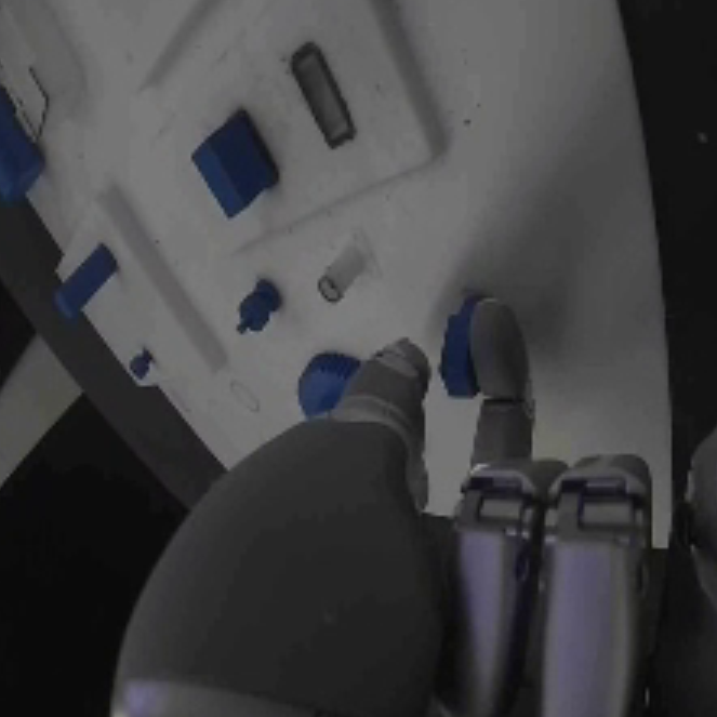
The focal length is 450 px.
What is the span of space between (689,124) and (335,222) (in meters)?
0.113

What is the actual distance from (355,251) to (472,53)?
0.071 metres

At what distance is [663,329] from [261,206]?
13.7 cm

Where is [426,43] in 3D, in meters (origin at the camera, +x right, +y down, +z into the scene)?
(0.015, -0.065, 0.102)

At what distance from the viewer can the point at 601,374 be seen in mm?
128

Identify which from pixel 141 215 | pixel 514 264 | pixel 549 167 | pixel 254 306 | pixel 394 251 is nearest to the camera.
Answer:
pixel 549 167

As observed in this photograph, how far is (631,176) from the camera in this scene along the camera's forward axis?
0.300 feet

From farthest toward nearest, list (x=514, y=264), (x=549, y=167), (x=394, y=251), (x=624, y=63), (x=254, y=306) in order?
(x=254, y=306) > (x=394, y=251) > (x=514, y=264) > (x=549, y=167) > (x=624, y=63)

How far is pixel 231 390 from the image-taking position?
29.4 centimetres

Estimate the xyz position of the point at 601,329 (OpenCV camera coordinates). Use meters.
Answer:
(0.073, -0.009, 0.120)

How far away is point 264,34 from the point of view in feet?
0.371

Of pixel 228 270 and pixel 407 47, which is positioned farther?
pixel 228 270

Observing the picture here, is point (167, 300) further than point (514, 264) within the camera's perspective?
Yes

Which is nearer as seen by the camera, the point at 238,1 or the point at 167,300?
the point at 238,1

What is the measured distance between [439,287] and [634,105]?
0.257 feet

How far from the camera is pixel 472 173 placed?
11.6 centimetres

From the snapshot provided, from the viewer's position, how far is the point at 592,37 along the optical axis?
0.080 m

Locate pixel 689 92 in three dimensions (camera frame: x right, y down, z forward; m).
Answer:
(0.072, -0.051, 0.075)

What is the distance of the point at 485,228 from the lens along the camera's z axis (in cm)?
12.4

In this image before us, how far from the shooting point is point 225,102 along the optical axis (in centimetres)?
13.5

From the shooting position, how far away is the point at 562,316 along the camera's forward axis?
0.413 feet

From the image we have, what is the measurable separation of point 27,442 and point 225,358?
132.5cm

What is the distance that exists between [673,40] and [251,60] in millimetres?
111
